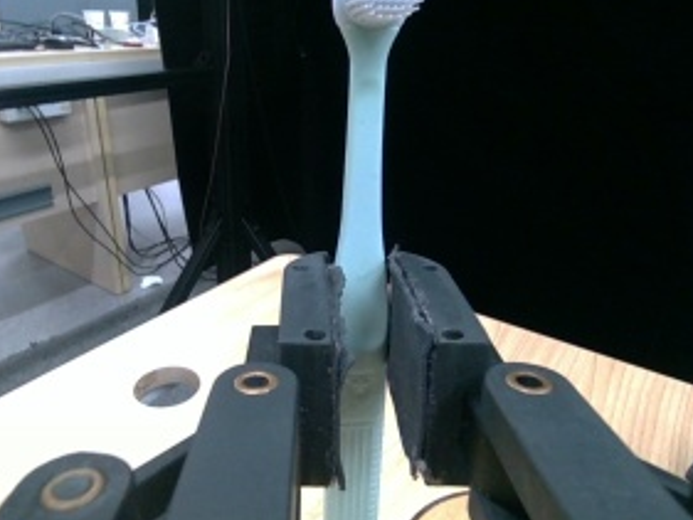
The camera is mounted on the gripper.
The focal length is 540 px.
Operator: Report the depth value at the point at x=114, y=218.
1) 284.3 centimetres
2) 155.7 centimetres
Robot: 2
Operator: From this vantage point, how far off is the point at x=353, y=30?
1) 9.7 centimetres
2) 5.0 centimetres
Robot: 1
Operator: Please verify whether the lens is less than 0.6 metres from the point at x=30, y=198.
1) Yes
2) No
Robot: 2
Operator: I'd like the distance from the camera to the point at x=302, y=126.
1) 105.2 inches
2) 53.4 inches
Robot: 2
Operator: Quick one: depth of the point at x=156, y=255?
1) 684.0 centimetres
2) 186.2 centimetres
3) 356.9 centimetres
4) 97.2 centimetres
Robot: 2
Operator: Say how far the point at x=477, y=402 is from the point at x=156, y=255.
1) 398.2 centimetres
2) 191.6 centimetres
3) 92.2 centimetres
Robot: 2
